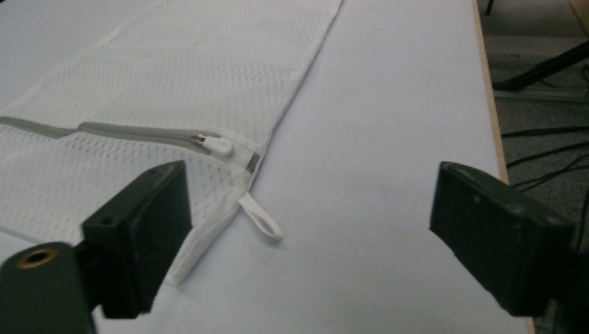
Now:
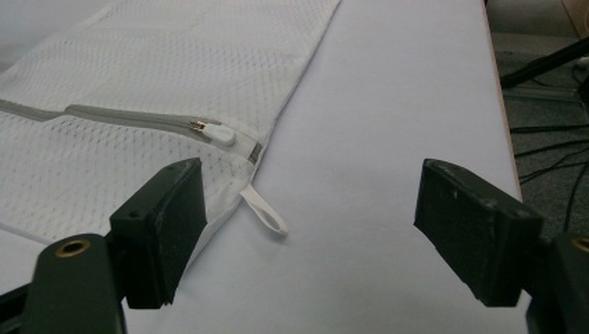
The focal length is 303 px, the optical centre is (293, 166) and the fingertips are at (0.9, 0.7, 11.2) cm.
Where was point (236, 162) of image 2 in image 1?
[235, 172]
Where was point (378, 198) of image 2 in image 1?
[368, 203]
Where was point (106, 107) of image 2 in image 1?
[115, 124]
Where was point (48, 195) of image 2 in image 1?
[62, 206]
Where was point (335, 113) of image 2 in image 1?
[330, 123]
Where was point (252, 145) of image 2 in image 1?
[249, 155]
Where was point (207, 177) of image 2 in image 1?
[207, 186]
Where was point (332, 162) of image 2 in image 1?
[326, 169]
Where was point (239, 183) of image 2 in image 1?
[237, 191]
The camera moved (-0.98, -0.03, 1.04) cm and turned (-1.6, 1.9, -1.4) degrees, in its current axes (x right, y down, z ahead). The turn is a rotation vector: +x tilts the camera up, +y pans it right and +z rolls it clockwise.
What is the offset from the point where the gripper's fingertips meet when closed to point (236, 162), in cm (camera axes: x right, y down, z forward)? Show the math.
In image 1: (235, 172)
Lens distortion: small
Corrected for the turn = (235, 172) rotated by (1.6, -1.9, 1.4) degrees = (224, 162)
Shift in x = 224 - 236 = -12 px
Pixels from centre = 224 - 293 = -69 px
Depth = (focal length × move right - pixels from centre × move ahead) / shift = (303 × (-0.98) - (-69) × 1.04) / (-12) = (-296.94 - (-71.76)) / (-12) = -225.18 / (-12) = 18.8 cm
Right of the camera = (x - centre x) × depth / focal length = (236 - 293) × 18.8 / 303 = -3.5 cm
Down from the camera = (y - centre y) × depth / focal length = (162 - 166) × 18.8 / 303 = -0.2 cm
From the fingertips = (right, down, depth) - fingertips = (-3.5, -0.2, 18.8) - (0.9, 0.7, 11.2) = (-4.4, -0.9, 7.6) cm
Between the fingers? no
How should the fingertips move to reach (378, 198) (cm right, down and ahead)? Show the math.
In image 1: (368, 203)
Lens distortion: small
Corrected for the turn = (368, 203) rotated by (1.6, -1.9, 1.4) degrees = (356, 196)
Shift in x = 356 - 378 = -22 px
Pixels from centre = 356 - 293 = 63 px
Depth = (focal length × move right - pixels from centre × move ahead) / shift = (303 × (-0.98) - 63 × 1.04) / (-22) = (-296.94 - 65.52) / (-22) = -362.46 / (-22) = 16.5 cm
Right of the camera = (x - centre x) × depth / focal length = (378 - 293) × 16.5 / 303 = 4.6 cm
Down from the camera = (y - centre y) × depth / focal length = (198 - 166) × 16.5 / 303 = 1.7 cm
From the fingertips = (right, down, depth) - fingertips = (4.6, 1.7, 16.5) - (0.9, 0.7, 11.2) = (3.7, 1.0, 5.3) cm
Between the fingers? no
